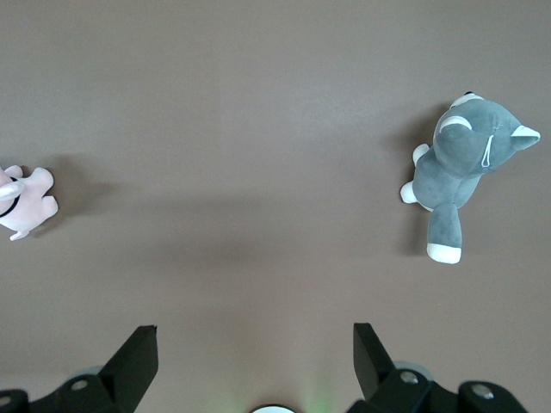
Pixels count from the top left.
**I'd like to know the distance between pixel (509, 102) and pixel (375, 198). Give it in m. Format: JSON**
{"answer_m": 0.292}

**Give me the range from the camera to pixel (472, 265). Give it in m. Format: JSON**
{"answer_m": 0.655}

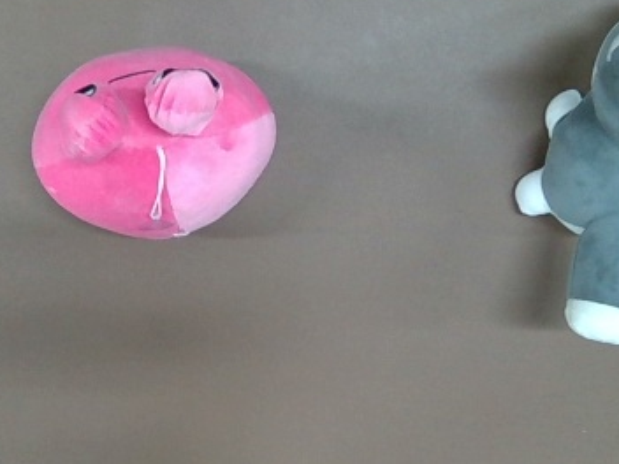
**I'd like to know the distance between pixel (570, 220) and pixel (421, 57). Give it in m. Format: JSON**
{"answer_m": 0.187}

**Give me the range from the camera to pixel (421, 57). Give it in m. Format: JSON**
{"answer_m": 0.607}

